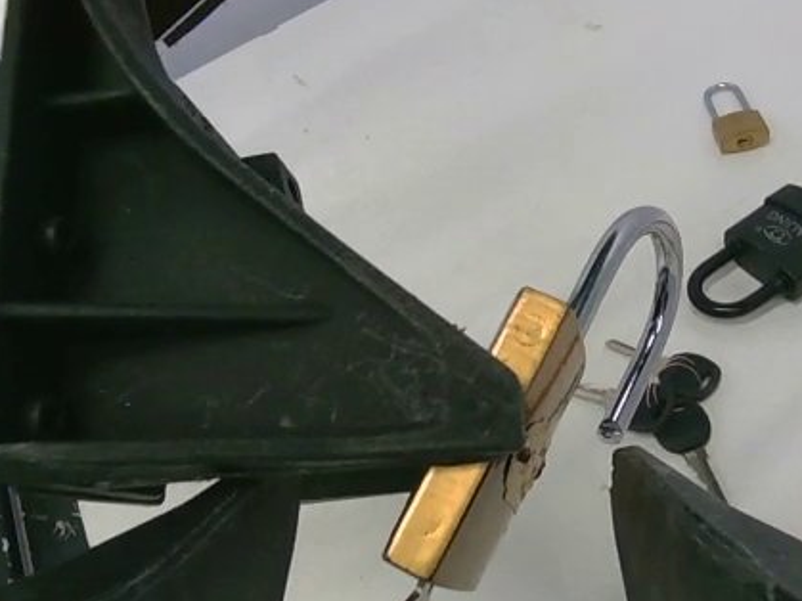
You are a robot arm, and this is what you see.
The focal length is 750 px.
Which direction, left or right, aligns the end effector with the brass padlock seen at 739,131? right
How far forward of the tool tip is the brass padlock seen at 739,131, along the tool axis, in metres? Roughly is fine. 0.33 m
0.061 m forward along the gripper axis — would that still leave it short of the key seen at 684,433? True or false? true
Sideways move to line up with the key seen at 684,433, please. (in metres) Roughly is fine. right: 0.11 m
